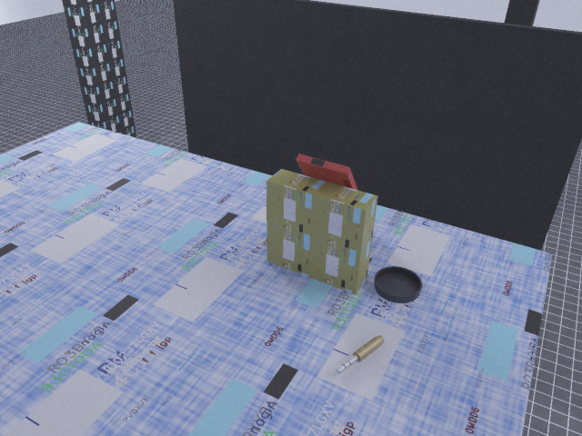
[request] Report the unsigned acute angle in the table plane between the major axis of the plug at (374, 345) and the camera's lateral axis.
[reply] Approx. 42°.
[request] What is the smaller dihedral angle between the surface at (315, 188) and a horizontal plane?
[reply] Approx. 0°.
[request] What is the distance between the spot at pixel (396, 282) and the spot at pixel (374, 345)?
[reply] Approx. 0.12 meters.
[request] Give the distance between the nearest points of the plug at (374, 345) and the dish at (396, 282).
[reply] Approx. 0.07 meters.
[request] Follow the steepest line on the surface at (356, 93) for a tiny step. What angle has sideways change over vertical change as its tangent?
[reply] Approx. 0°.
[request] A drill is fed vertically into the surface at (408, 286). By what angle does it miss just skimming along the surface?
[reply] Approx. 90°.
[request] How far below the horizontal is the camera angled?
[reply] Approx. 33°.
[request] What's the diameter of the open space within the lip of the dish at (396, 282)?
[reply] Approx. 0.06 meters.
